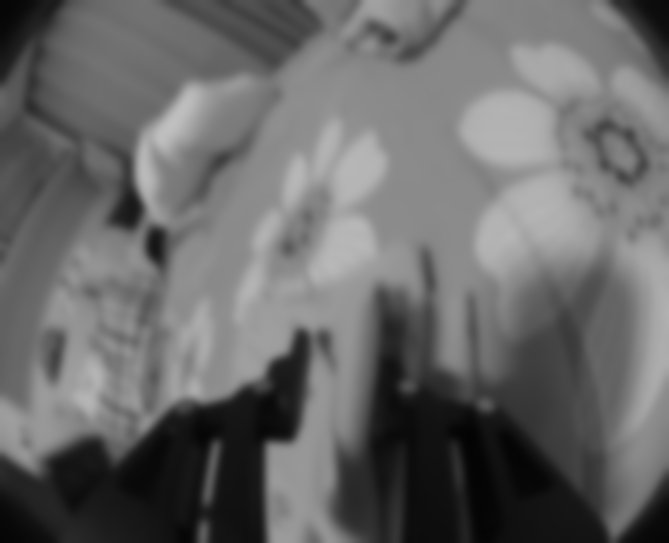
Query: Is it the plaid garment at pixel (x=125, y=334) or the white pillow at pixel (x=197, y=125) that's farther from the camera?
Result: plaid garment
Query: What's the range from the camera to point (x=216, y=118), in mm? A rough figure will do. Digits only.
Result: 311
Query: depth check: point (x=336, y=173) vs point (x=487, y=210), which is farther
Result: point (x=336, y=173)
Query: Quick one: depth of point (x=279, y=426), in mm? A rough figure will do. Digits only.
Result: 67
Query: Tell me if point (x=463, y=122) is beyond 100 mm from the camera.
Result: Yes.
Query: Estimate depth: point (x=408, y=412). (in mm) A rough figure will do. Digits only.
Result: 71
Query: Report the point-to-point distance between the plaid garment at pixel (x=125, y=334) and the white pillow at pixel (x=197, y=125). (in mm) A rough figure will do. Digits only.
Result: 845
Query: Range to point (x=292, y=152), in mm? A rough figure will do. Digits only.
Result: 323
